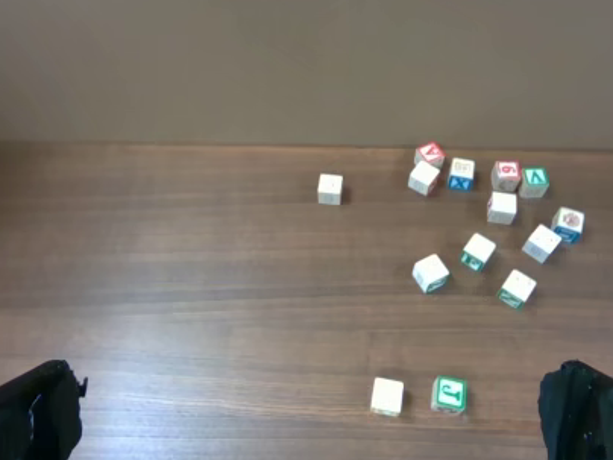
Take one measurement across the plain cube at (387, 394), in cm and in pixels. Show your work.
Actual span ~ 3.6 cm
Endpoints: (384, 415), (390, 379)
Apparent span = sqrt((390 - 384)**2 + (415 - 379)**2) = 36 px
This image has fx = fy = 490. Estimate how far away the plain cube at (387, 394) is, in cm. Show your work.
Distance = focal length * actual span / apparent span = 490 * 3.6 / 36 = 49.0 cm
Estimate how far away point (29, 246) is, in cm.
67.2
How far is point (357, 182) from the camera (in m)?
0.70
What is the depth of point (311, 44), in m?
0.59
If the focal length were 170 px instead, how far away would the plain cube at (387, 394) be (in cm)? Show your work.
Distance = focal length * actual span / apparent span = 170 * 3.6 / 36 = 17.0 cm
